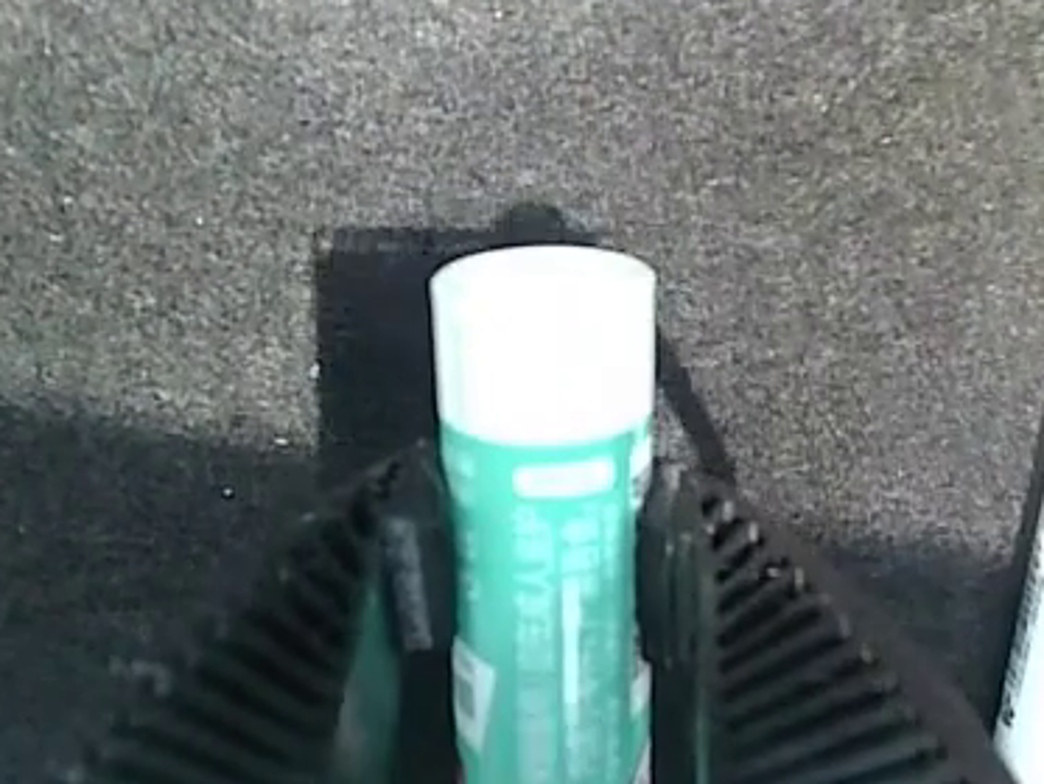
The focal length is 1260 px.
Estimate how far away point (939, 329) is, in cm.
16.1
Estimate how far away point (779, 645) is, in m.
0.11
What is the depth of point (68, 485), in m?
0.16
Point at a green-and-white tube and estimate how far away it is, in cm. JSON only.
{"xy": [541, 329], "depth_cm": 12.1}
